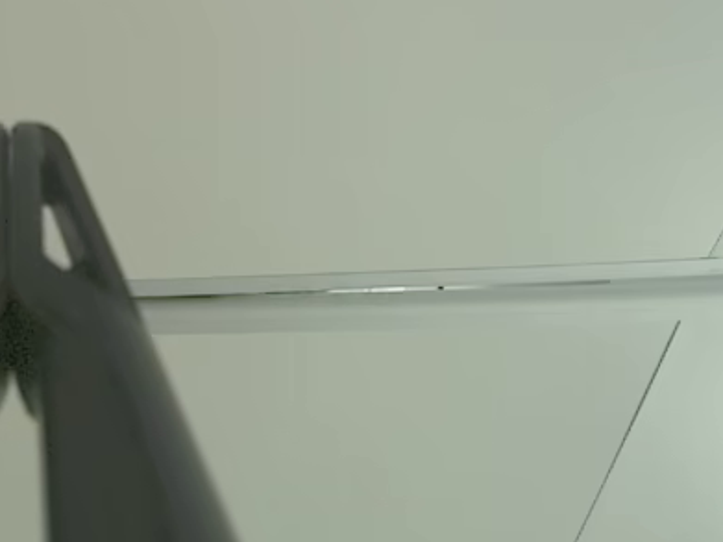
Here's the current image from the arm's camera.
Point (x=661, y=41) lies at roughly 0.9 meters from the camera.
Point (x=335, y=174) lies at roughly 0.9 meters from the camera.
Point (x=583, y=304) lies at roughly 1.1 meters from the camera.
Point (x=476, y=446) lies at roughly 1.2 meters from the camera.
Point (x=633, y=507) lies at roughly 1.3 meters from the camera.
